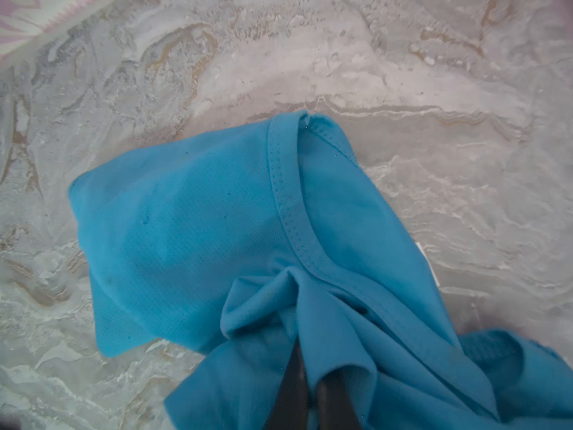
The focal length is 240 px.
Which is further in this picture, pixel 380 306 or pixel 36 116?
pixel 36 116

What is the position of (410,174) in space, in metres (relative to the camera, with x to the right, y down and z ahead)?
(0.071, -0.022, 0.130)

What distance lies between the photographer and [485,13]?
0.399ft

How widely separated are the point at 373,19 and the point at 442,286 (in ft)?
0.490

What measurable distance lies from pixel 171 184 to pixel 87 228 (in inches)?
2.05

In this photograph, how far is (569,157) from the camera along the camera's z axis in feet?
0.365

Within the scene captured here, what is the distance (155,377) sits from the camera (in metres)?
0.166

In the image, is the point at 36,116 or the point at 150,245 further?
the point at 36,116

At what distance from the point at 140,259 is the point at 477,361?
0.564 feet

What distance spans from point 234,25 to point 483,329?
22.2cm

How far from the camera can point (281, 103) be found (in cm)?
14.9

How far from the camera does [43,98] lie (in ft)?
0.624

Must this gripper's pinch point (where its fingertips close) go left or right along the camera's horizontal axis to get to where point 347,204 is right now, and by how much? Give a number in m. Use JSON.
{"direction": "right", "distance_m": 0.023}

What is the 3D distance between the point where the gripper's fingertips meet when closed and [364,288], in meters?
0.038

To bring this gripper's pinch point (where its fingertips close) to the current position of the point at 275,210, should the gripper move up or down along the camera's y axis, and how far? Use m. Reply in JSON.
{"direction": "up", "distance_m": 0.050}

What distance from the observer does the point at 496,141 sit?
12.0 centimetres

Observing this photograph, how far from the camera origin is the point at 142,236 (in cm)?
12.0

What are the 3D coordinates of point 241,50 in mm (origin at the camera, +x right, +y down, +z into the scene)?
(-28, -98, 155)

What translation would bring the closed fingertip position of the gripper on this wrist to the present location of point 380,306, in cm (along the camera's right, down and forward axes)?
(3.5, -0.8, 1.4)

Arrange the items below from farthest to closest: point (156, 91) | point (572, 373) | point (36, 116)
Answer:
point (36, 116), point (156, 91), point (572, 373)

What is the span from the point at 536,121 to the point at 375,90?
3.43 inches

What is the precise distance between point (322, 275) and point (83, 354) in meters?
0.175

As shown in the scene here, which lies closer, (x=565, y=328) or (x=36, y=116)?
(x=565, y=328)

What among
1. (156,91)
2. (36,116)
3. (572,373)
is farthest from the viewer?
(36,116)

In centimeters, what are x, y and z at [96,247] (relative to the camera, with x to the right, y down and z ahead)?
(-9.2, 1.5, 12.9)

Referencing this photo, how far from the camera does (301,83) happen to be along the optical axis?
146 mm

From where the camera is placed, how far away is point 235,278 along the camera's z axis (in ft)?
0.399
